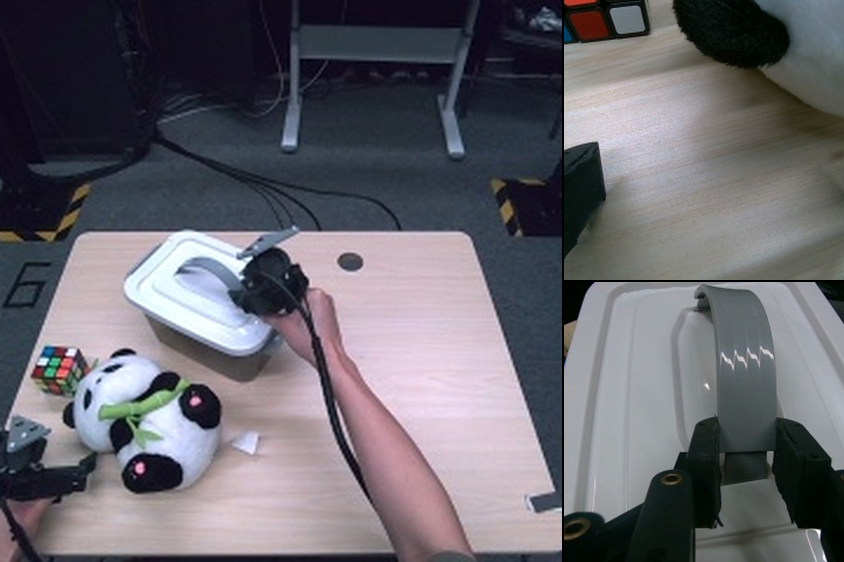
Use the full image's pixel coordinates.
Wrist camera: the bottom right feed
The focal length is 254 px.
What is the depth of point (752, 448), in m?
0.105
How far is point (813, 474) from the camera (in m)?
0.076
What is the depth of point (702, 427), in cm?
9.5
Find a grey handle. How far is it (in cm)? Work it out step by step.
Location: (744, 380)
Endpoints: (717, 372), (774, 363)
Apparent span = sqrt((774 - 717)^2 + (372 - 363)^2) = 58 px
Physical span ≈ 2.5 cm
Depth = focal length * physical span / apparent span = 254 * 2.5 / 58 = 10.9 cm
